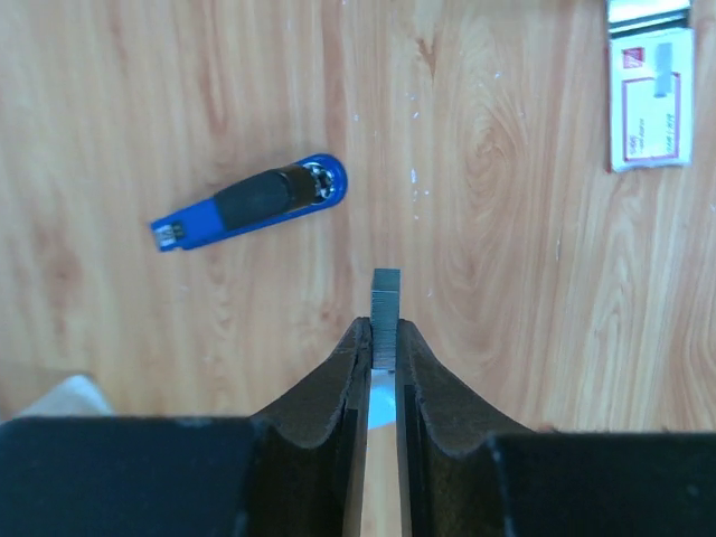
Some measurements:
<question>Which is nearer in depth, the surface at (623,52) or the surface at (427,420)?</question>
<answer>the surface at (427,420)</answer>
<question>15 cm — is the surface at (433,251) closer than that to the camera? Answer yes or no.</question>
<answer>no</answer>
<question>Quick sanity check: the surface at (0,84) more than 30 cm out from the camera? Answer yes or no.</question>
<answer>yes</answer>
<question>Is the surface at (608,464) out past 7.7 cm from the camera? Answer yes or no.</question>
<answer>no</answer>
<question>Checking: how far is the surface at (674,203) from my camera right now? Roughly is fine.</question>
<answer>26 cm</answer>
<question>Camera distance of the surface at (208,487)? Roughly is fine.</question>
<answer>3 cm</answer>
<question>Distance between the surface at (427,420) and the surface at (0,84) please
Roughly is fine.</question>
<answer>51 cm</answer>
